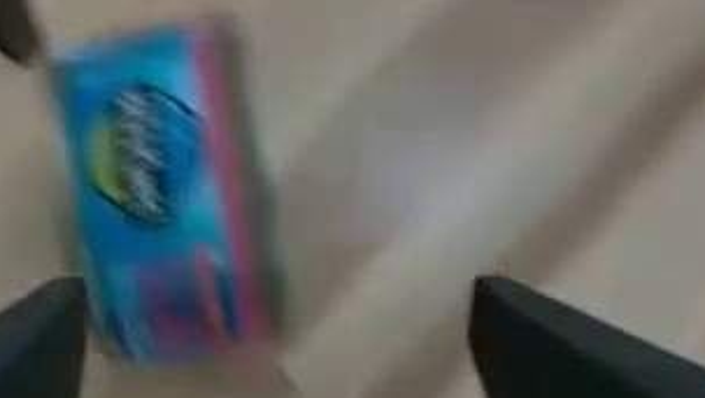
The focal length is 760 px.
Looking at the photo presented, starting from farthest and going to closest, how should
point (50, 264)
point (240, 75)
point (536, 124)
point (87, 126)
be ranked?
point (536, 124), point (240, 75), point (50, 264), point (87, 126)

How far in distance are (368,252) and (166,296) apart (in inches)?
3.62

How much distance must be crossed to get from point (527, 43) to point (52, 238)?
167 mm

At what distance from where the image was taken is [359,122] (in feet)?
0.80

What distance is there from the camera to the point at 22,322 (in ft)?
0.27

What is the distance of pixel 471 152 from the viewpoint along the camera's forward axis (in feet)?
0.83

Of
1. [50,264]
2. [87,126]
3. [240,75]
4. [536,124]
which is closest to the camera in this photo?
[87,126]

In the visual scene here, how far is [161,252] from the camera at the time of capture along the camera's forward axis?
15.6 cm

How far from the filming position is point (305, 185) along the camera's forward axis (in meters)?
0.24

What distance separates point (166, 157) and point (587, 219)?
6.06 inches

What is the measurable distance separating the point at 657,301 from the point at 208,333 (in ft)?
0.52

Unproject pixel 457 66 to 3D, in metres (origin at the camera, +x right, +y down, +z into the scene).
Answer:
(0.033, -0.044, 0.257)

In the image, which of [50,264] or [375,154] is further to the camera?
[375,154]

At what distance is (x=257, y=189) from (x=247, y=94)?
0.101 ft

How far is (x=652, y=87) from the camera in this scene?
0.897 ft

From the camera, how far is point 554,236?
25.6 cm

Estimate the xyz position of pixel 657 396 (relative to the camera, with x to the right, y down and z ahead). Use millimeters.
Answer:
(27, 18, 75)

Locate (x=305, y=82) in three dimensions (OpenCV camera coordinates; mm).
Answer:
(-16, -37, 243)

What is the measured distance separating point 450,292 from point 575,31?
0.327ft

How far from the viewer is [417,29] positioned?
255 millimetres

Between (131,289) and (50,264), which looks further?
(50,264)

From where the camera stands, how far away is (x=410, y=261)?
0.794 feet

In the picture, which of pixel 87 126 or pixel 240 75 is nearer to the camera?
pixel 87 126
